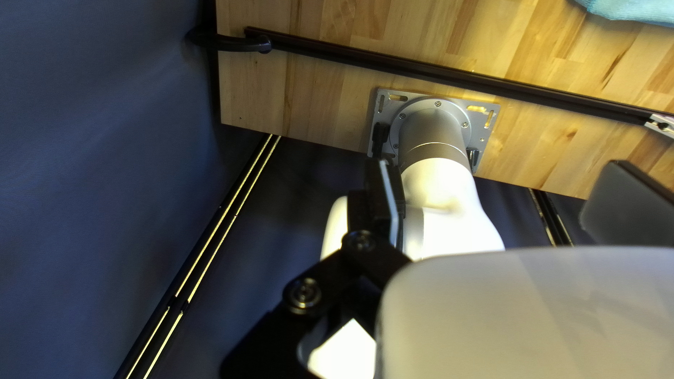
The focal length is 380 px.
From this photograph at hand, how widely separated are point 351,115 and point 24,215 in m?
0.423

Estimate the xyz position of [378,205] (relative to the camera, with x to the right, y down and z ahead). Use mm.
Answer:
(13, 7, 113)

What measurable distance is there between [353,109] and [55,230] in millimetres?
409

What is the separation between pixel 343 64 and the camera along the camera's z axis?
54.8 cm

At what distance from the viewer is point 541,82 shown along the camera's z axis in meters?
0.522

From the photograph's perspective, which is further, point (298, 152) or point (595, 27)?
point (298, 152)

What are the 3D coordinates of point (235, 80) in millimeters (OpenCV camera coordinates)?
(-156, -163, 588)

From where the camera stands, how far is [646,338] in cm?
6.2

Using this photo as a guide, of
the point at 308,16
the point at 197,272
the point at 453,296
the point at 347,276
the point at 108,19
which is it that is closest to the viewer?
the point at 453,296

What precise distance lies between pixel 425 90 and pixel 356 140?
136 mm

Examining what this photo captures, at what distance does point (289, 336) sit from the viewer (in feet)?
0.285

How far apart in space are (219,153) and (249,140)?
0.174 m

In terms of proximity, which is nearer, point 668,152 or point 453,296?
point 453,296

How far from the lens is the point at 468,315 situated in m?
0.067

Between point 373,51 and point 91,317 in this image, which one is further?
point 373,51

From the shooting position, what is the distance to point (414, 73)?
1.738ft

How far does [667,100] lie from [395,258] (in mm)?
616

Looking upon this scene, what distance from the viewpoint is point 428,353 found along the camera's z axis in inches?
2.45

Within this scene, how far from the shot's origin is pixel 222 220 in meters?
0.797

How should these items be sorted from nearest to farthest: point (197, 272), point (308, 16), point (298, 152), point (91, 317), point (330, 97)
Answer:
point (91, 317), point (308, 16), point (330, 97), point (197, 272), point (298, 152)

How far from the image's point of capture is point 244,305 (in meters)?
0.679

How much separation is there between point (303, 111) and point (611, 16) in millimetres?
413

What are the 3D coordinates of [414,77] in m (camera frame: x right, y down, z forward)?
(0.113, -0.152, 0.535)
